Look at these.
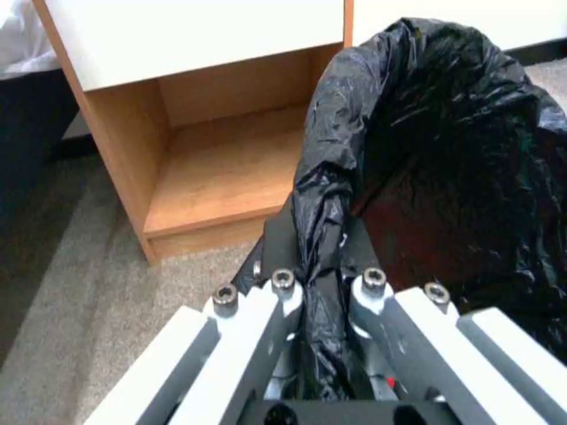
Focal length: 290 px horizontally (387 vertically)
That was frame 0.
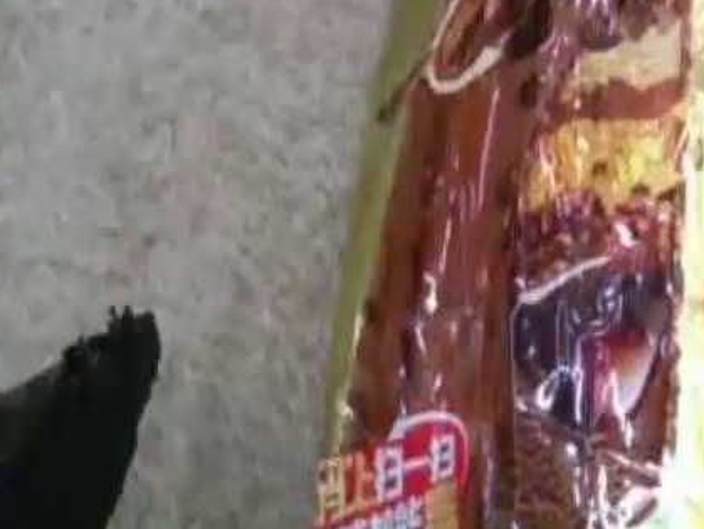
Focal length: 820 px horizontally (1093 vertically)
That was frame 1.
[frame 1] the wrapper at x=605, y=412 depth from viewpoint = 9.3 cm
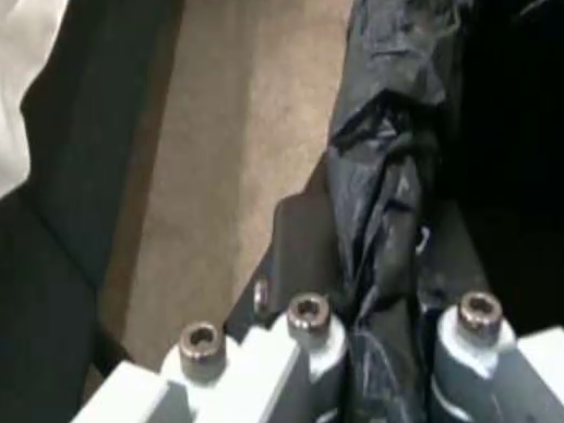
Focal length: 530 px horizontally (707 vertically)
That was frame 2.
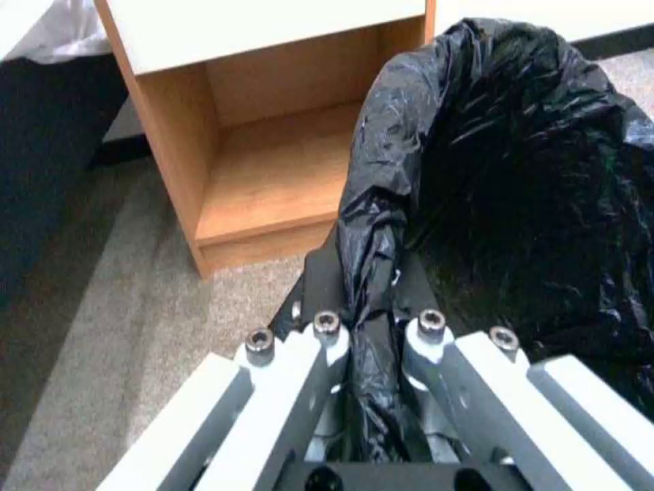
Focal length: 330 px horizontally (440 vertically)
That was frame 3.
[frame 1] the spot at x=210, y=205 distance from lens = 14.7 cm
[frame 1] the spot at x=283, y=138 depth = 14.7 cm
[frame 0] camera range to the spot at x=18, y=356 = 49.1 cm
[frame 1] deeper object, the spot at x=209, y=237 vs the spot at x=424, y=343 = the spot at x=209, y=237
